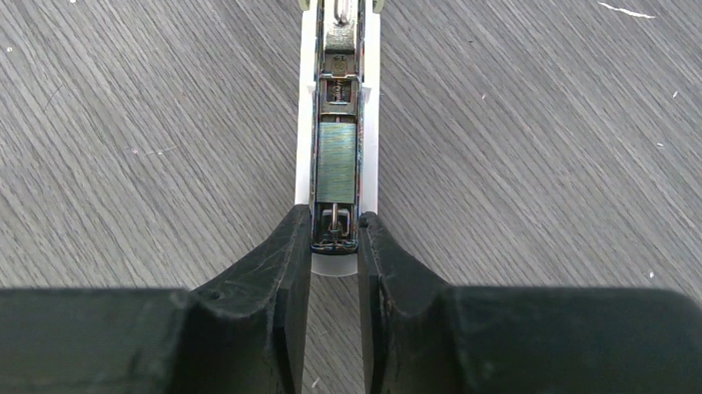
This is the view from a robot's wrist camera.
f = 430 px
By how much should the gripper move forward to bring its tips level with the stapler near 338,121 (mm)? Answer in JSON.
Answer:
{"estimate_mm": 22}
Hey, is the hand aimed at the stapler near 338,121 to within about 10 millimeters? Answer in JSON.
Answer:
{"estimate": false}
